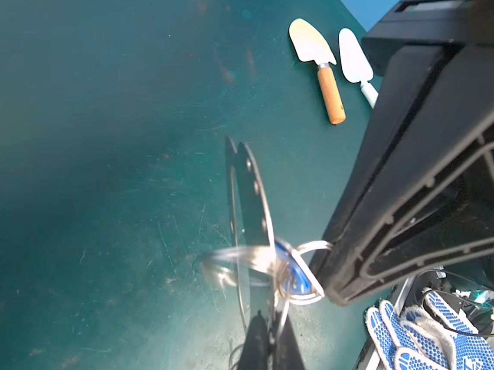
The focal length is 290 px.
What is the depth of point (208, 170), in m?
0.313
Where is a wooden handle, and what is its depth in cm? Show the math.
Position in the image: (326, 76)
Endpoints: (323, 67), (339, 123)
Size in the image = sqrt((339 - 323)^2 + (123 - 67)^2) = 58 px
Actual size ≈ 8.2 cm
Depth = focal length * actual size / size in the image = 290 * 8.2 / 58 = 41.0 cm
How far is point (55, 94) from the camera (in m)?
0.275
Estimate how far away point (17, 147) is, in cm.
24.6
